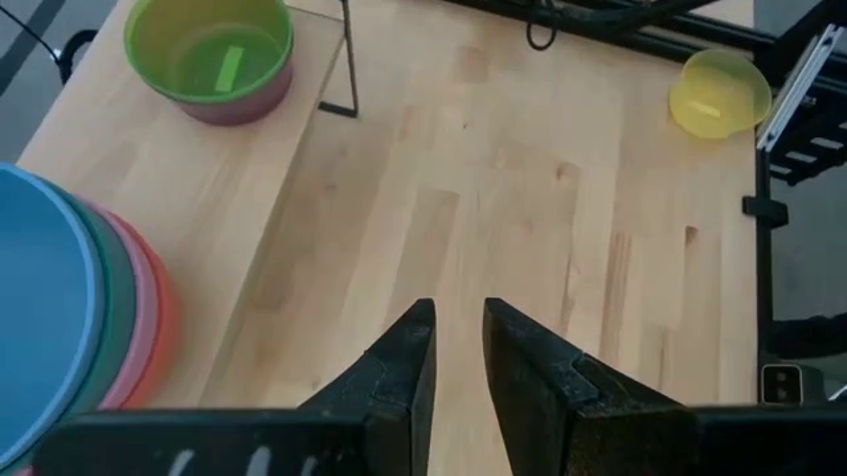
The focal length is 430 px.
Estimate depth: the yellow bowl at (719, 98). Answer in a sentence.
Looking through the camera, the yellow bowl at (719, 98) is about 56.9 centimetres away.
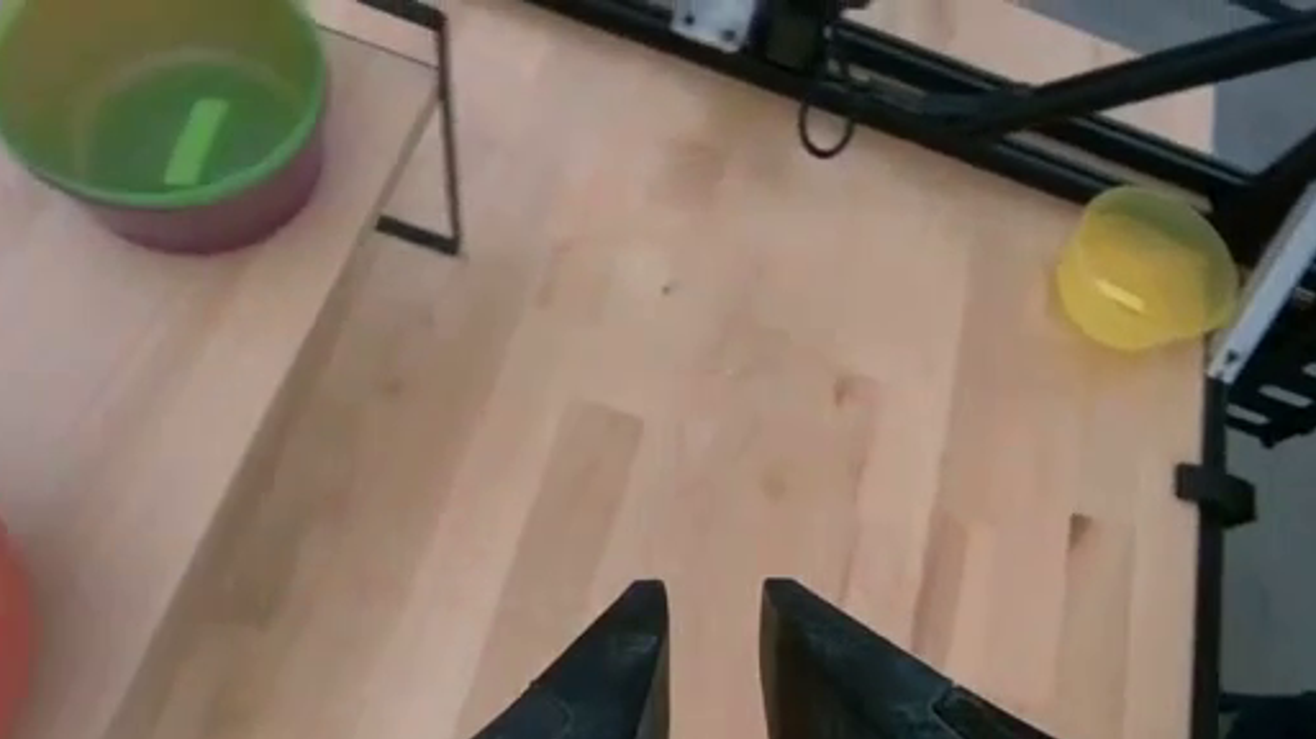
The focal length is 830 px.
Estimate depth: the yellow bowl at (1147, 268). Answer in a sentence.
Looking through the camera, the yellow bowl at (1147, 268) is about 59.4 centimetres away.
